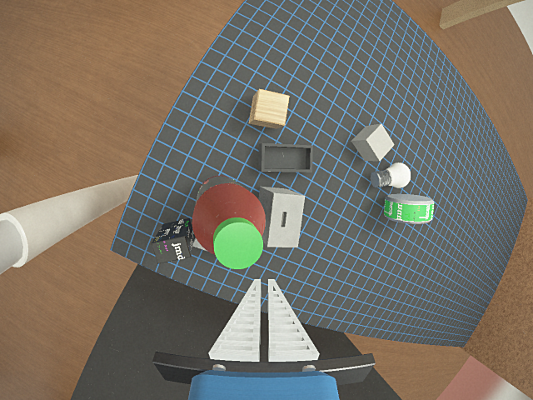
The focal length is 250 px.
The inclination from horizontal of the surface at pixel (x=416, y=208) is 29 degrees.
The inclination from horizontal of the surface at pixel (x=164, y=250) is 0 degrees.
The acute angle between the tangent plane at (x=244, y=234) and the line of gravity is 90 degrees.
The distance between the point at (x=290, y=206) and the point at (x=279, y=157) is 8.8 cm.
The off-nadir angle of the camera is 17 degrees.
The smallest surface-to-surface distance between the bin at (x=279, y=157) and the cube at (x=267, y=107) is 2.2 cm.
